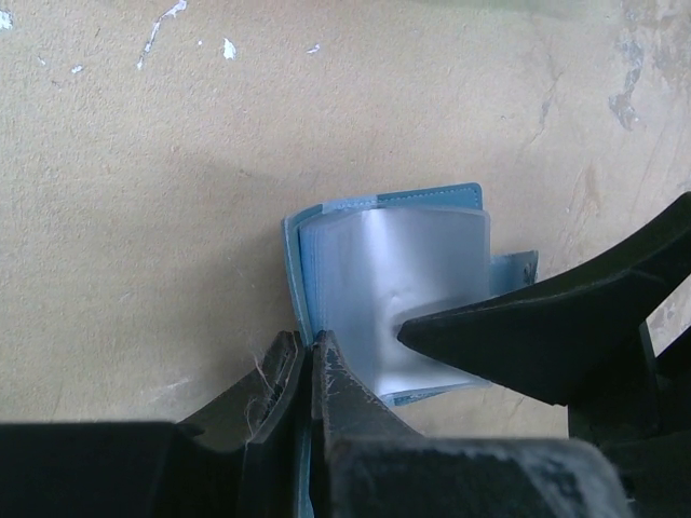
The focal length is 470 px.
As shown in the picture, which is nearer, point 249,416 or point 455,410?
point 249,416

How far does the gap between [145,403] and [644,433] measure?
171mm

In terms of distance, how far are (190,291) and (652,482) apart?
0.498ft

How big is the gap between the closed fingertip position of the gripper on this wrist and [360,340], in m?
0.045

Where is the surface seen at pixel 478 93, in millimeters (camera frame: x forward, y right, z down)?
(243, 69, -86)

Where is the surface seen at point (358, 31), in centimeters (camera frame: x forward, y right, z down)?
(20.3, 0.6, -9.9)

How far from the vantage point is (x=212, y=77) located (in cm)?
17.2

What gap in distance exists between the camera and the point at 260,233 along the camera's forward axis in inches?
7.40

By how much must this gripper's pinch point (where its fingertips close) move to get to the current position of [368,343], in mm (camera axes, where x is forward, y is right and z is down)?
(46, 21, 9)

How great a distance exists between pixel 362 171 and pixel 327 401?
5.55 inches

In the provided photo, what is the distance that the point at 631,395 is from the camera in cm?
16.1

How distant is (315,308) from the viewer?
5.99 inches

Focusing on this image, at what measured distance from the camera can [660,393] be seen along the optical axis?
0.150 metres

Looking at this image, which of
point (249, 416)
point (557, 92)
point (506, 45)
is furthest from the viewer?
point (557, 92)

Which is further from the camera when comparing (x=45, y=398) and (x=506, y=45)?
(x=506, y=45)

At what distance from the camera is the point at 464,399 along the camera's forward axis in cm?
26.2

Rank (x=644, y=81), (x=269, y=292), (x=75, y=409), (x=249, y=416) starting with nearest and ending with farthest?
(x=249, y=416) → (x=75, y=409) → (x=269, y=292) → (x=644, y=81)

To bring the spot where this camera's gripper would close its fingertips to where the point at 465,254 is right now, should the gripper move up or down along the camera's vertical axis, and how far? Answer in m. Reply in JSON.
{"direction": "up", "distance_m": 0.028}

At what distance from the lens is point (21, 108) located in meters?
0.142

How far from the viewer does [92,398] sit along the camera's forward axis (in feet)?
0.527

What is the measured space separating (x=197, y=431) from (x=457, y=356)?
0.472 ft

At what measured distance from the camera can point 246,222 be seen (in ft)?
0.605

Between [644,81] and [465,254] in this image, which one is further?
[644,81]

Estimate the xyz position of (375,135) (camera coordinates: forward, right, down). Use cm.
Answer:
(21.2, 1.3, -5.6)

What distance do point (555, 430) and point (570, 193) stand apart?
15.6 cm

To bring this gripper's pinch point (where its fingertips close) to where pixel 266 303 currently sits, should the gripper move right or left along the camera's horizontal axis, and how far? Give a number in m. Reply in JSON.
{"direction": "left", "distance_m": 0.022}

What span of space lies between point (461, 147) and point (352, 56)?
75 millimetres
